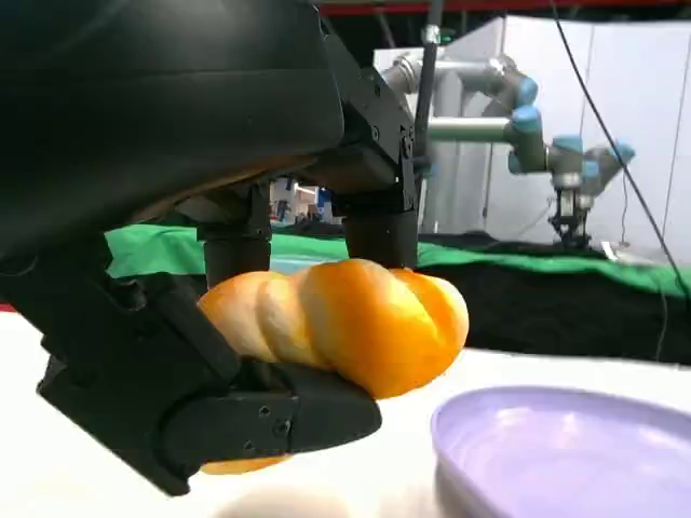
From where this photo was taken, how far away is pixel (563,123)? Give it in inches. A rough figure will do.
around 70 inches
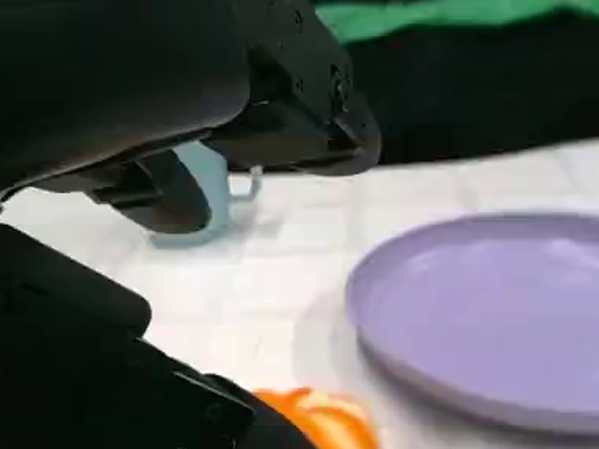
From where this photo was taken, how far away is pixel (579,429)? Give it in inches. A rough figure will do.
around 9 inches
